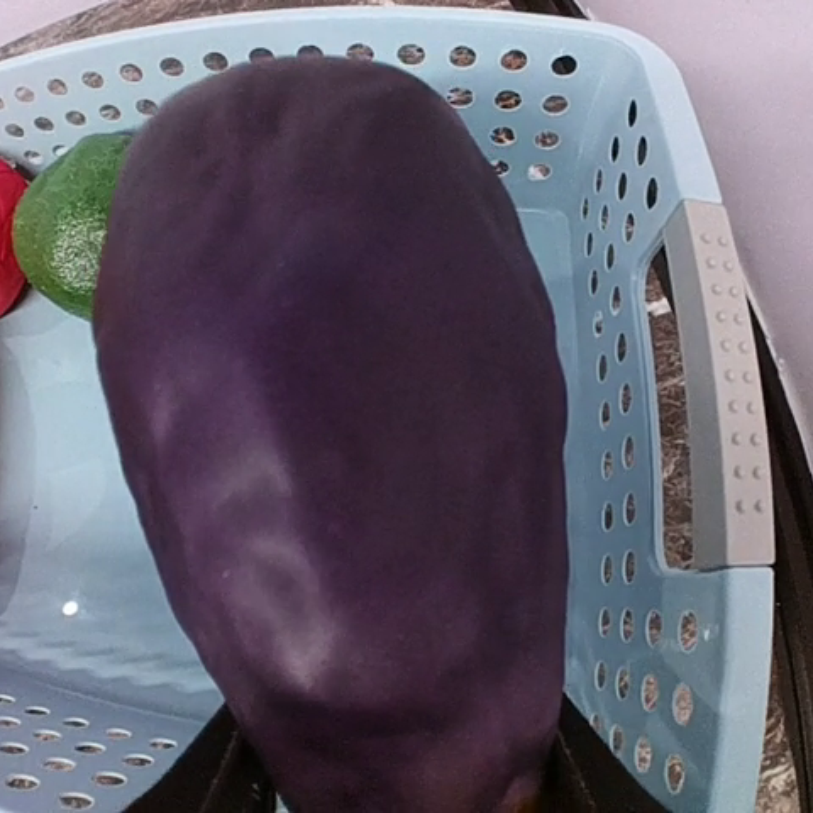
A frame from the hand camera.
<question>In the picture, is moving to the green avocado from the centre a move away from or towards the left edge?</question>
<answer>Towards.</answer>
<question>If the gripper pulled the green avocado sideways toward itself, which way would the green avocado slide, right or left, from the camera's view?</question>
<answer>Right.</answer>
